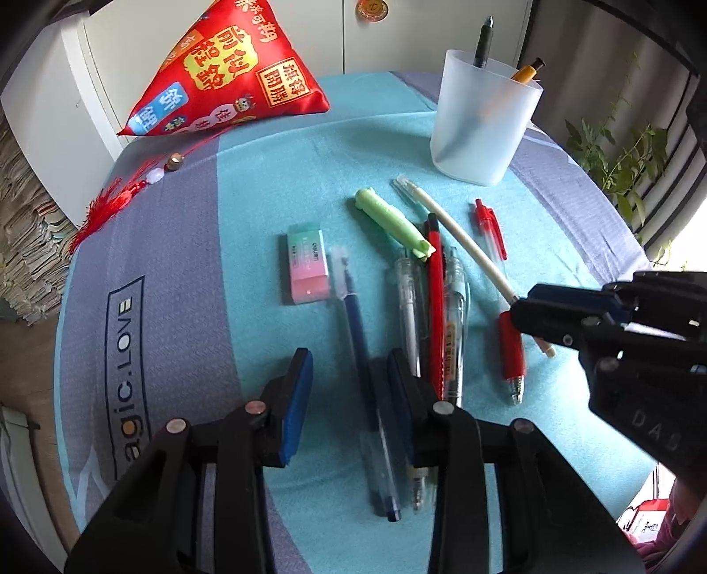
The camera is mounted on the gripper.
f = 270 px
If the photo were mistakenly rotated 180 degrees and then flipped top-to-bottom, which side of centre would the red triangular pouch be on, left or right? right
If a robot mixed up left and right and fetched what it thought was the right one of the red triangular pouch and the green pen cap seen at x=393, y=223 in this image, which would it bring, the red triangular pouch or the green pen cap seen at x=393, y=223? the red triangular pouch
